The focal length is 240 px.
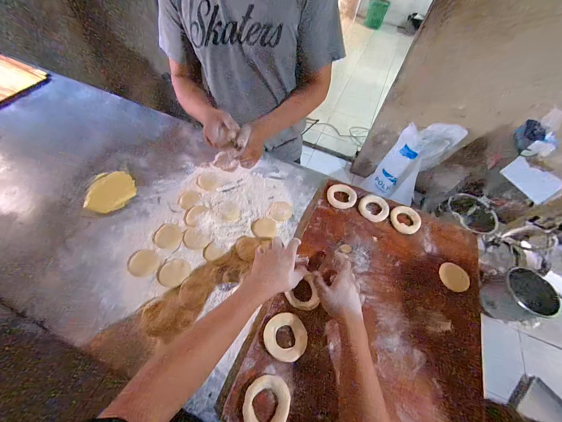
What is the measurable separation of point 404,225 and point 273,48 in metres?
0.580

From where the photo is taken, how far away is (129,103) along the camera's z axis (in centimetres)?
89.3

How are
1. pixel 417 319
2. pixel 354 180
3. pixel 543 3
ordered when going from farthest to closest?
pixel 354 180 > pixel 543 3 > pixel 417 319

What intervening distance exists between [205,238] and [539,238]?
2160 millimetres

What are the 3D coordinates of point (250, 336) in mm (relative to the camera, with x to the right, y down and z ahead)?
(-62, 251, 476)

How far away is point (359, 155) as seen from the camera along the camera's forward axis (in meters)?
2.037

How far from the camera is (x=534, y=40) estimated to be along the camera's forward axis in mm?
1163

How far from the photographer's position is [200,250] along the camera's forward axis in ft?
1.887

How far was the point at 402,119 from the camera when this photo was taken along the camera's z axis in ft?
5.492

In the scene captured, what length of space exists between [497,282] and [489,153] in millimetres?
798

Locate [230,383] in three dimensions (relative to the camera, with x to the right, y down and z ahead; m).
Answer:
(-0.091, 0.309, 0.427)

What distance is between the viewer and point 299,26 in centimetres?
60.1

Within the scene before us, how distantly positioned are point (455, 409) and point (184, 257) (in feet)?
2.010

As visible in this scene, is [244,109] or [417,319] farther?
[244,109]

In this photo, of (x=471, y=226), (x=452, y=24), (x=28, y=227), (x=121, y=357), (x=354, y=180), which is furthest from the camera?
(x=354, y=180)

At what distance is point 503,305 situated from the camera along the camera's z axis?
5.070 ft

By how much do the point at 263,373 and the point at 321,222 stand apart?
0.366 metres

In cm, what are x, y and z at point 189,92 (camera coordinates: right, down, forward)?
(-29.6, -38.1, 76.8)

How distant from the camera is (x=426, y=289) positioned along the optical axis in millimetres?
558

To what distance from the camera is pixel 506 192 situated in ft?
4.473

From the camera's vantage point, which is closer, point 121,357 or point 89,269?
point 121,357

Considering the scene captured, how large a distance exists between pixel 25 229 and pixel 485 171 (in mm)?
2116

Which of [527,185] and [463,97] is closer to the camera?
[527,185]
